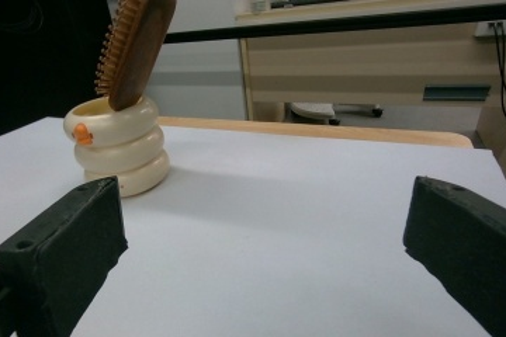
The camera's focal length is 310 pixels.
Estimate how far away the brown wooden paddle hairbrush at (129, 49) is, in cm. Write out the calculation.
Physical size: about 4.6 cm
Endpoints: (107, 41), (155, 59)
Size in the image = sqrt((155 - 107)^2 + (59 - 41)^2) = 51 px
Distance = focal length * physical size / size in the image = 310 * 4.6 / 51 = 28.0 cm
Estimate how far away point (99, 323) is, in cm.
21.1
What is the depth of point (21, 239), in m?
0.06
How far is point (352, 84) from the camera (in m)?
1.36
